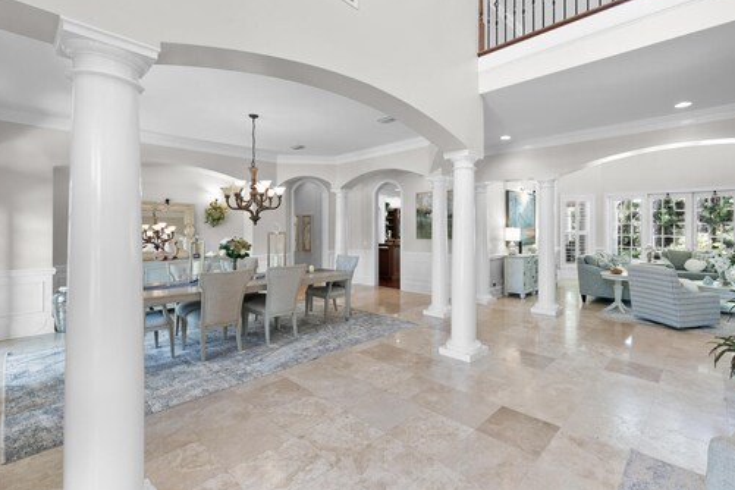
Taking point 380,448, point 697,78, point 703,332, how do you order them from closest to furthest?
1. point 380,448
2. point 697,78
3. point 703,332

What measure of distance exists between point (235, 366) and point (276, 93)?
9.39ft

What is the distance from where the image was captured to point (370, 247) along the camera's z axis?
8507 mm

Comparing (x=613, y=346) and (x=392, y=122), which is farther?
(x=392, y=122)

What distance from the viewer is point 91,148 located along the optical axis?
63.4 inches

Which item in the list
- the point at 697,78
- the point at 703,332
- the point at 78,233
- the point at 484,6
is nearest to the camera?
the point at 78,233

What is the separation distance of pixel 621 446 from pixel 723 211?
8.21m

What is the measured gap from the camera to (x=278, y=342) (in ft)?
14.9

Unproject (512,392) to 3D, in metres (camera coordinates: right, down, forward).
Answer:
(1.23, 1.22, 3.01)

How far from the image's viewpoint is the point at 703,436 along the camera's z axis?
2249mm

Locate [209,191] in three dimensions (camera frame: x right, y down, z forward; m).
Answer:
(-3.08, -1.10, 7.58)

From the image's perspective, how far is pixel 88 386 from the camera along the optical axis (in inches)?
65.0

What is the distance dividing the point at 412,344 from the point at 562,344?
68.7 inches

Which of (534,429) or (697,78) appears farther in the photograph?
(697,78)

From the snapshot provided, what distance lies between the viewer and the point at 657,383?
9.87 feet

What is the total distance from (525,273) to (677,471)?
5091 mm

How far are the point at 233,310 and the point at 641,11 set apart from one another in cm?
461

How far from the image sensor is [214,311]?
4.03 meters

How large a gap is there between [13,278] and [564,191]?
34.7ft

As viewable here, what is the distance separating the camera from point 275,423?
8.98 feet

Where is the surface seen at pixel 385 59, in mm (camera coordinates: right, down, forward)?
(149, -1431, 2718)

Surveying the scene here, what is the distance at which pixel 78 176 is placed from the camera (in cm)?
162
